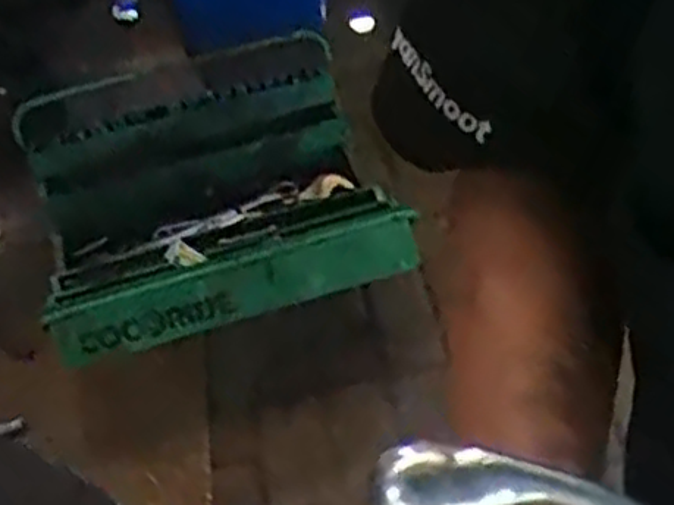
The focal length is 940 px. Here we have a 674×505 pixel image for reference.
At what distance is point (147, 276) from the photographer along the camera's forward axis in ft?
4.409

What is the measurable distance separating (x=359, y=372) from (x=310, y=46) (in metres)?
0.591

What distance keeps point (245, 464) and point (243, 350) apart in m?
0.171

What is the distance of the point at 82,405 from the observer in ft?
4.267

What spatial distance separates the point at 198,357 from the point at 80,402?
0.618 ft

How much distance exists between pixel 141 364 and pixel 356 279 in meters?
0.349

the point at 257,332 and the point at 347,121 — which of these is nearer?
the point at 257,332

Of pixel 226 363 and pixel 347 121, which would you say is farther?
pixel 347 121

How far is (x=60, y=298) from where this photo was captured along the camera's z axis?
1356 millimetres

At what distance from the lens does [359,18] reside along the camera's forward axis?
188.2 cm

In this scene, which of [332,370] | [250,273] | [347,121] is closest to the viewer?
[250,273]

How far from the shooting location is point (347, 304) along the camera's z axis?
4.899 ft

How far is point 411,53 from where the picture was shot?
0.377m

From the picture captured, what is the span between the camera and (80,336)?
1.308 m

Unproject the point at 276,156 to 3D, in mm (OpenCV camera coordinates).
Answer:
(-99, -159, 1552)

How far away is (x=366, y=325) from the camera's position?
1.513m

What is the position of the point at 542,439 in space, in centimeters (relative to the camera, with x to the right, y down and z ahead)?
(6.0, 5.5, 27.8)

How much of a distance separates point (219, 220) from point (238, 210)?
0.115ft

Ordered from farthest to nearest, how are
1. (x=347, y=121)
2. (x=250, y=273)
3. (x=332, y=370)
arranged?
1. (x=347, y=121)
2. (x=332, y=370)
3. (x=250, y=273)

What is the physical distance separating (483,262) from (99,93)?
4.429 ft

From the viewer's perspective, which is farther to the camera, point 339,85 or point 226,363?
point 339,85

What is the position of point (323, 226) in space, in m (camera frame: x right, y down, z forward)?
(-0.019, -0.038, 1.374)

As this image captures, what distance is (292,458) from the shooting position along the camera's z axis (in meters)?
1.381
